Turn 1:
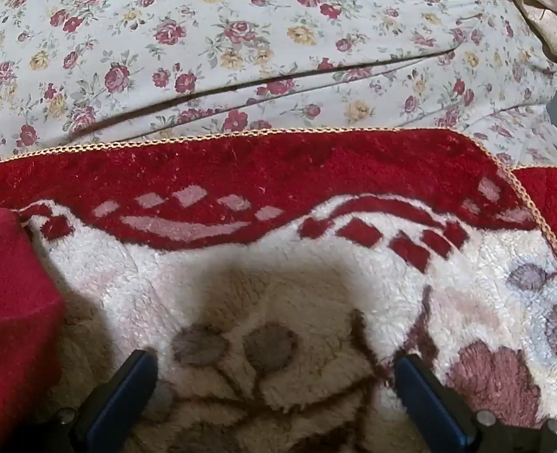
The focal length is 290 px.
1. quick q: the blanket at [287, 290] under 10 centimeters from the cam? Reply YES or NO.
NO
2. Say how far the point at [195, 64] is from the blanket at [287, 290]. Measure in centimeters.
approx. 21 centimeters
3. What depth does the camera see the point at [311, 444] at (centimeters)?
approx. 8 centimeters
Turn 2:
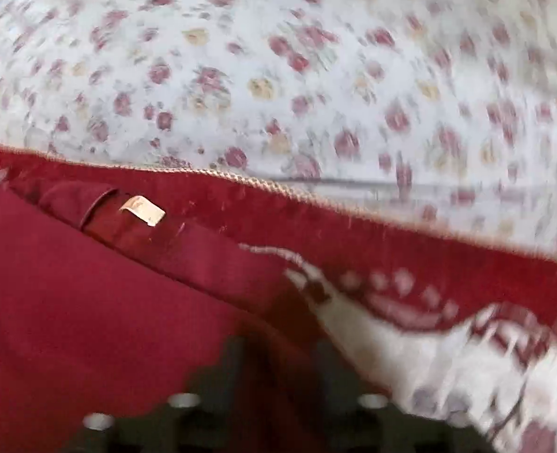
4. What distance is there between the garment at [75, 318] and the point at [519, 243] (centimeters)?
approx. 45 centimeters
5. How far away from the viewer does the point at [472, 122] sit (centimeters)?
approx. 26 centimeters
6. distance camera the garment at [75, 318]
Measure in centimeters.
approx. 13 centimeters
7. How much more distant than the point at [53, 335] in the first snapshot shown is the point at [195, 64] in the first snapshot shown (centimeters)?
approx. 14 centimeters
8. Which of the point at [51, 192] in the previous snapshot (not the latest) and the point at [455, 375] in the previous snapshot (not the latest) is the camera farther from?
the point at [51, 192] in the previous snapshot (not the latest)
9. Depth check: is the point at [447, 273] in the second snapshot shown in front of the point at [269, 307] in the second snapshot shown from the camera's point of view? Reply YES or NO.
NO
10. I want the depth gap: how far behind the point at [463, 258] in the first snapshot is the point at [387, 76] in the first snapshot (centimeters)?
approx. 9 centimeters
